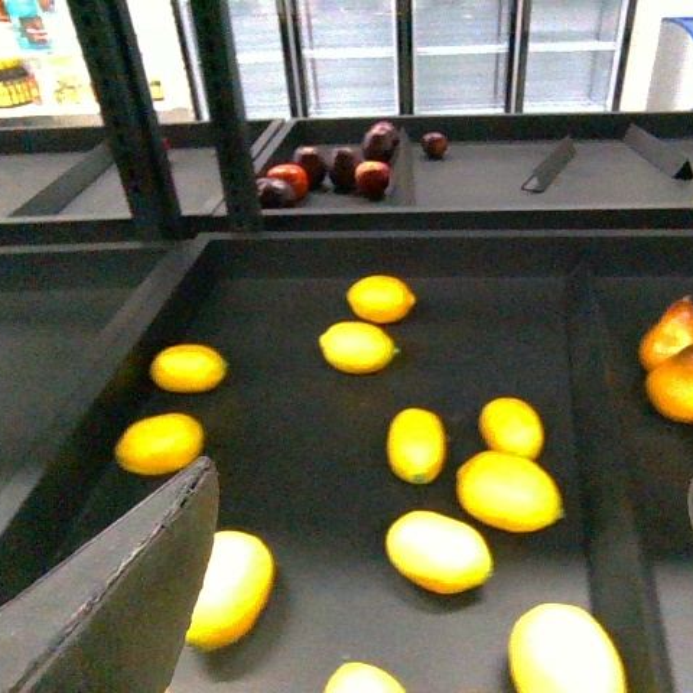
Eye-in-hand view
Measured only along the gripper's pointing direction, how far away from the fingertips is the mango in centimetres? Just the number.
25

